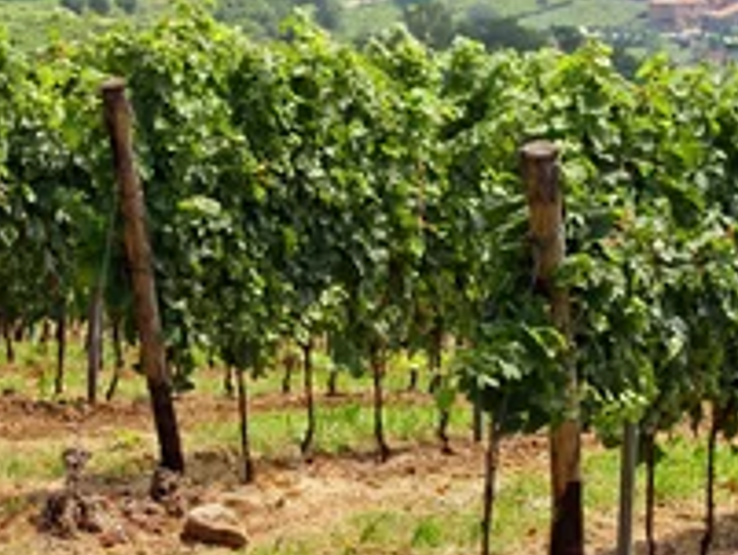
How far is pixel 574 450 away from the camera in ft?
47.3

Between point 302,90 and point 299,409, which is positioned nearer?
point 302,90

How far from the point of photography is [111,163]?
1760cm

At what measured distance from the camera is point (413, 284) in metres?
21.3

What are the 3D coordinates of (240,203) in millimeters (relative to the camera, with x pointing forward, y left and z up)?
(18568, 1108, 633)

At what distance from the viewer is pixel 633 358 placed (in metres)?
14.5

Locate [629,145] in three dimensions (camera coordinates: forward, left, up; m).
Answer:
(15.79, -1.91, 0.97)

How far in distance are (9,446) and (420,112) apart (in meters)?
5.09

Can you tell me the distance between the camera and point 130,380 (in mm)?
24924

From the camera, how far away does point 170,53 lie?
18200mm

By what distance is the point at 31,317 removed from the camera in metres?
23.6

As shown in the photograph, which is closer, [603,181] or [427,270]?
[603,181]

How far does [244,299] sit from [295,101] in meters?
2.05

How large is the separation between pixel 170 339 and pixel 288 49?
10.6 ft

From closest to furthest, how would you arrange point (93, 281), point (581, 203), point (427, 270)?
point (581, 203) → point (93, 281) → point (427, 270)

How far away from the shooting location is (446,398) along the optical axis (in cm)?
1392

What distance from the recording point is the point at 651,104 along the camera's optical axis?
15844 mm

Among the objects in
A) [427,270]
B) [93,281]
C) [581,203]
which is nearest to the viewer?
[581,203]

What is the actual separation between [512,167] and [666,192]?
1.17 m

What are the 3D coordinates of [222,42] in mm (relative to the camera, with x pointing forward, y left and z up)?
(18919, 1289, 2063)

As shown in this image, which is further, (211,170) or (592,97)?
(211,170)

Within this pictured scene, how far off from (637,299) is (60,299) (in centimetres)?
983

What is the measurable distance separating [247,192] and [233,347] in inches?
53.2
